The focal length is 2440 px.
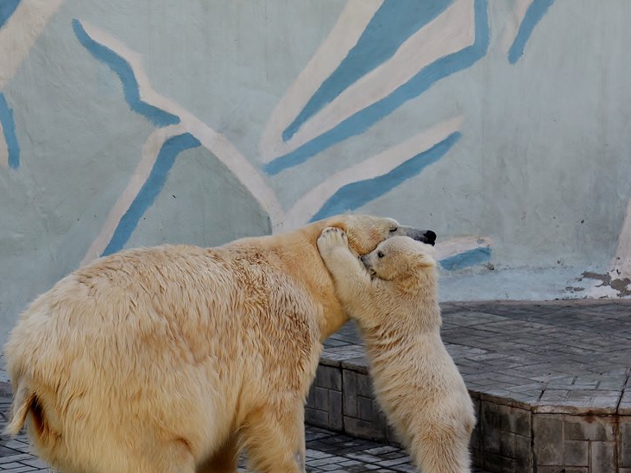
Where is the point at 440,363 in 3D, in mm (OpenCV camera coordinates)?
(414, 421, 8061)

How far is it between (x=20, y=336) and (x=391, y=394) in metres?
1.54

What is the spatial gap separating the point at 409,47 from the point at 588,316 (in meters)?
1.86

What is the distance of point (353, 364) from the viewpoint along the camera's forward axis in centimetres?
995

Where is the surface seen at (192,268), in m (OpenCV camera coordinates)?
(-0.38, 0.10, 7.52)

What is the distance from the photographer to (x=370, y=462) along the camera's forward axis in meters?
9.31

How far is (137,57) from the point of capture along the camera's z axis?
1222cm

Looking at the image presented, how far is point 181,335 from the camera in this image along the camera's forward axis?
7.25 meters

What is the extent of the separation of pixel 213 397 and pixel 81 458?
1.64ft

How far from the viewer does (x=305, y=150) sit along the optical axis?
1287cm

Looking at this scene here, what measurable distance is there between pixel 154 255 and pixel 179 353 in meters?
0.44

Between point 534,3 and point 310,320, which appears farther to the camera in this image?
point 534,3

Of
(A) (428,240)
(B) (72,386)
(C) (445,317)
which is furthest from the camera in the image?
(C) (445,317)

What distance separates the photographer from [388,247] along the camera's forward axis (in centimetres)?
808

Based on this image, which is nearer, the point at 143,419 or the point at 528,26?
the point at 143,419

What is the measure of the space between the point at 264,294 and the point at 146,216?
472cm

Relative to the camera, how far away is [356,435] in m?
10.1

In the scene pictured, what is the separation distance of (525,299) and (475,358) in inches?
125

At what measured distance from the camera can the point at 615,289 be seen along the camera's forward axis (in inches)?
529

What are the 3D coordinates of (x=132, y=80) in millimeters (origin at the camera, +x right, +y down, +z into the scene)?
(-914, -778, 12203)

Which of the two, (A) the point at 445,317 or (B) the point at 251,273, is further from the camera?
(A) the point at 445,317

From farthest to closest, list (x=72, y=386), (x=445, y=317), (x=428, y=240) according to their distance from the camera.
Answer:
(x=445, y=317), (x=428, y=240), (x=72, y=386)

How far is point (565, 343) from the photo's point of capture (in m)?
10.9
